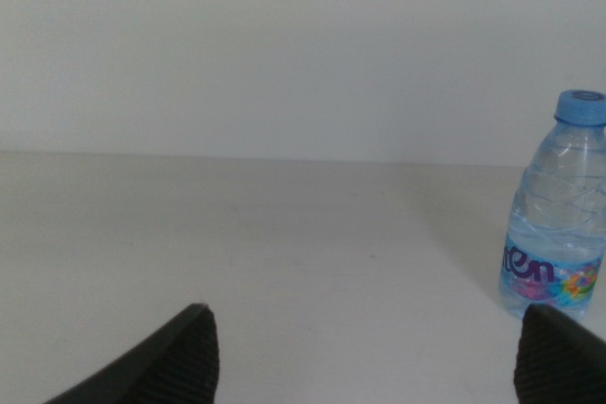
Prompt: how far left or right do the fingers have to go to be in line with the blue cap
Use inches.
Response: 5.3 inches right.

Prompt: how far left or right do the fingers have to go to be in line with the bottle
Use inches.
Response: 5.2 inches right.

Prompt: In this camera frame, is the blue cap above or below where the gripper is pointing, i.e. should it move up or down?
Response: Up.

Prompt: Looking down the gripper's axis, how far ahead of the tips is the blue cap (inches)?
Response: 8.0 inches.

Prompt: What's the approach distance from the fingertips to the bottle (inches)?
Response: 8.0 inches.

